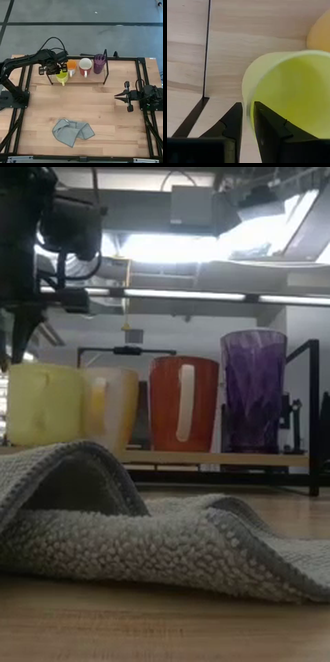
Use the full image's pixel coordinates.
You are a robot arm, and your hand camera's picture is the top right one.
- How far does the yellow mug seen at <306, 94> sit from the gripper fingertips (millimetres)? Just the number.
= 79
